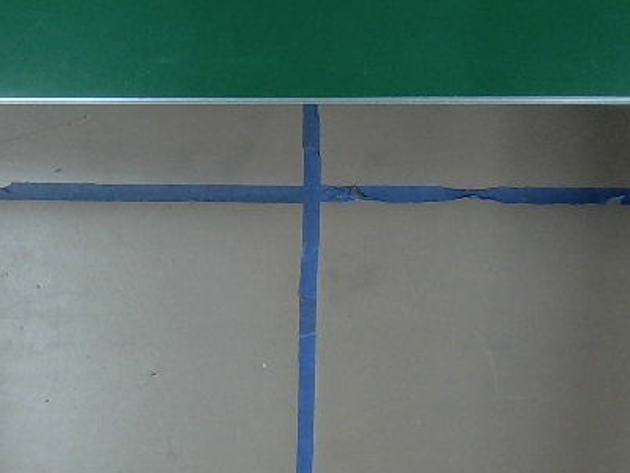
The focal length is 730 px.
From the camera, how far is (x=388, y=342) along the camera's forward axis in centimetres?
44.0

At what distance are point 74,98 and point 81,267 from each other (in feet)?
0.383

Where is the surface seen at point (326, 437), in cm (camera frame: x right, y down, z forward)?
(0.7, 12.4, 44.4)

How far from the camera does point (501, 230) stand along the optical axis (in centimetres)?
43.7

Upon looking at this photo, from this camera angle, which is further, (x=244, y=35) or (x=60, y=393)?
(x=60, y=393)

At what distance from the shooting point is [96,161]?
16.43 inches

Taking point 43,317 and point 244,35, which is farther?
point 43,317

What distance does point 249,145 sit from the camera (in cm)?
42.2

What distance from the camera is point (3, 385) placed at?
42.7cm

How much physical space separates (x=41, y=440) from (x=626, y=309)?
0.364 m

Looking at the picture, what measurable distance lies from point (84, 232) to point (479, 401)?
25.9 cm

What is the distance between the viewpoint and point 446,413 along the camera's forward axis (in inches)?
17.61

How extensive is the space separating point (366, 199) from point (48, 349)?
0.210m

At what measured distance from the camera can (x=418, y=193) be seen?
1.415ft

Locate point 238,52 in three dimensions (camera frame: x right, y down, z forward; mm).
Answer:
(-36, -86, 348)

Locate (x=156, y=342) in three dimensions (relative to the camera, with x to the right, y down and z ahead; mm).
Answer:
(-95, 64, 431)

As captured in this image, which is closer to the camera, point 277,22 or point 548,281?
point 277,22

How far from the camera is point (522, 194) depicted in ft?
1.428

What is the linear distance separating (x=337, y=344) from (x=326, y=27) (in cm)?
18.6

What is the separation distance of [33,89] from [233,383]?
0.666ft

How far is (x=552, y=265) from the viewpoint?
1.449 ft
